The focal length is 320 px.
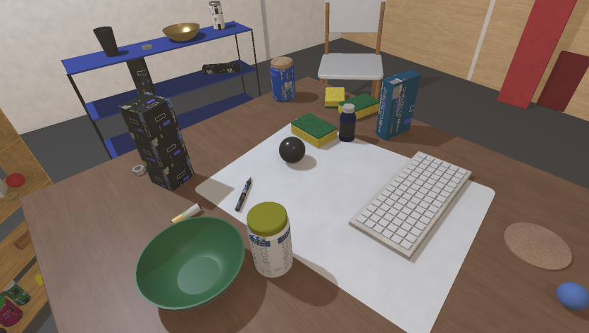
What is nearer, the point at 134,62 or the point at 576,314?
the point at 576,314

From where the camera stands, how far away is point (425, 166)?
2.450 ft

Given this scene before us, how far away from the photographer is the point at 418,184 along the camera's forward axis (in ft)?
2.30

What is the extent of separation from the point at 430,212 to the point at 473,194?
0.435ft

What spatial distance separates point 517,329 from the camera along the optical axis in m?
0.47

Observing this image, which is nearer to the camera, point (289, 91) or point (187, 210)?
point (187, 210)

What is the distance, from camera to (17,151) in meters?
1.35

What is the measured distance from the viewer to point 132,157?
865mm

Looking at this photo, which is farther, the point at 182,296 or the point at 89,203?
the point at 89,203

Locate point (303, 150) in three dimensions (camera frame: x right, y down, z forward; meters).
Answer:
(0.021, -0.040, 0.777)

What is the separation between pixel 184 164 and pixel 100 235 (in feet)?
0.74

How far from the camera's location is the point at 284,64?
98.8 cm

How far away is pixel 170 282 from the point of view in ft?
1.83

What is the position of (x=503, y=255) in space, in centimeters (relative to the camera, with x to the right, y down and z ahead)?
(37.6, 15.9, 57.4)

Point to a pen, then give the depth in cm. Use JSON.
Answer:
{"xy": [243, 195], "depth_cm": 71.1}

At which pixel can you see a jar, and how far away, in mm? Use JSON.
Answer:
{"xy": [270, 239], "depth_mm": 490}

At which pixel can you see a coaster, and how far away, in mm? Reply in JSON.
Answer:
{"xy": [537, 246], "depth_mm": 579}

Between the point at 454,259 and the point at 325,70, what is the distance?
6.061ft

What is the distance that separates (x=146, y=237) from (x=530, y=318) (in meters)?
0.69

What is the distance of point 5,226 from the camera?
1845 mm
